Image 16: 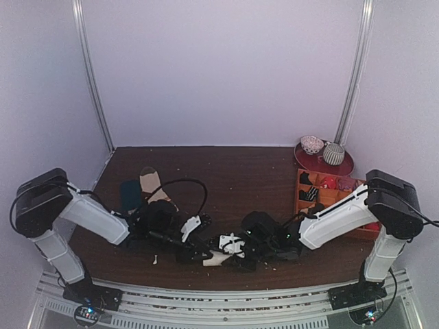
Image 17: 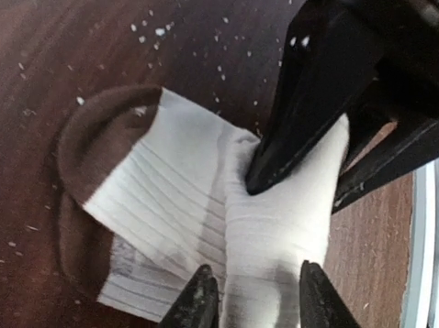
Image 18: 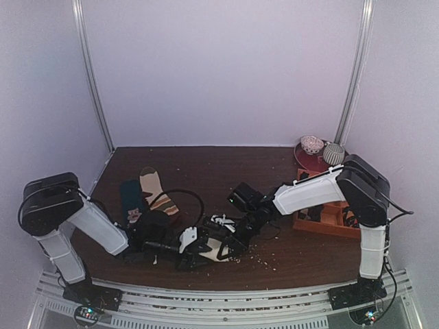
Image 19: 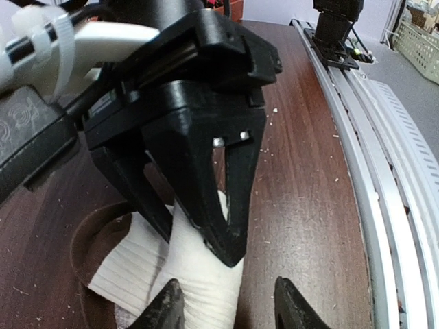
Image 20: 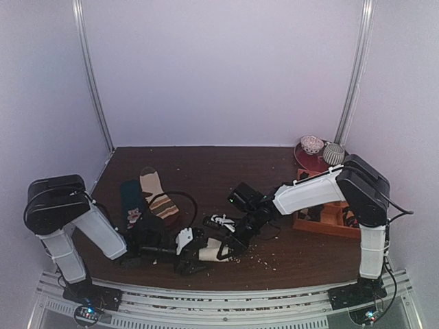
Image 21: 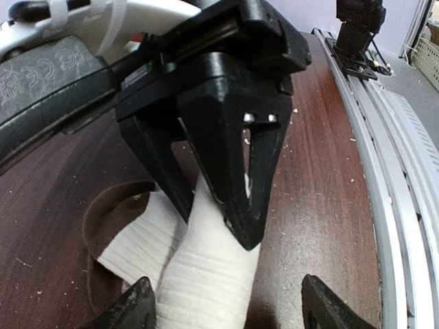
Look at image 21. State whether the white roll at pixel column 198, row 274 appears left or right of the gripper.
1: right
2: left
2
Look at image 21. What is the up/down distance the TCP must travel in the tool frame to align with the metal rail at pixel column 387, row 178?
0.005 m up.
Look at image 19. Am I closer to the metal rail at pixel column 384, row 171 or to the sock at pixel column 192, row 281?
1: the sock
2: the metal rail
1
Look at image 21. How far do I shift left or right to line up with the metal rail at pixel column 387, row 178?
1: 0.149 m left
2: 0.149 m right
2
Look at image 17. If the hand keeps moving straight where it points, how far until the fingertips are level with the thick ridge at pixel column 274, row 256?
0.007 m.
